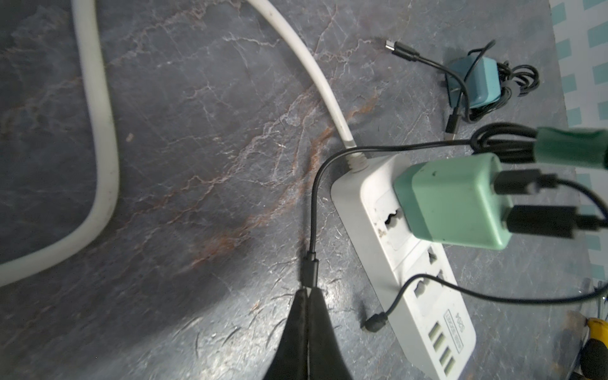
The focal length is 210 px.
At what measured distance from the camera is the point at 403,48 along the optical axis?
0.579 ft

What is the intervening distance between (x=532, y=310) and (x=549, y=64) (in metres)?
0.36

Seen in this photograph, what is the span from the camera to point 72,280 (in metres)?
0.09

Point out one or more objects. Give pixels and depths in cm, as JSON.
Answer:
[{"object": "green charger", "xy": [457, 201], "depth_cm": 10.2}, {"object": "power strip", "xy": [411, 263], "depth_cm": 13.6}, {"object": "desk", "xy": [165, 164], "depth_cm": 10.4}, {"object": "black charging plug", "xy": [310, 264], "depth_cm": 12.8}]

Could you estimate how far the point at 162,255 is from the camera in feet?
0.34

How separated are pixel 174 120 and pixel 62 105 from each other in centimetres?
4.0

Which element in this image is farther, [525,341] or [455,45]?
[525,341]

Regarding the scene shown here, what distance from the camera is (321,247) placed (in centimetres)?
14.2

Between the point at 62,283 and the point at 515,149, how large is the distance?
213 millimetres

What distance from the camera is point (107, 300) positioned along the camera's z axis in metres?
0.09

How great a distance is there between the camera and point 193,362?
10.6 centimetres

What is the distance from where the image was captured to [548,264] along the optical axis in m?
0.30

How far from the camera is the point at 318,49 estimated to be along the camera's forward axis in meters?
0.15

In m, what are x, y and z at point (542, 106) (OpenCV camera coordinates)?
(0.357, -0.110, 0.321)

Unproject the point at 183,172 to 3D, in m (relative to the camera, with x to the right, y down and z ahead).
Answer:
(-0.063, -0.005, 0.108)

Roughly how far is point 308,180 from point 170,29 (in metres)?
0.10

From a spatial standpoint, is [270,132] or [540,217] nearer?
[540,217]

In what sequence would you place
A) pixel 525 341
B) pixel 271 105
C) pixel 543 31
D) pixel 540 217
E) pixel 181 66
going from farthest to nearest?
pixel 543 31 → pixel 525 341 → pixel 271 105 → pixel 181 66 → pixel 540 217
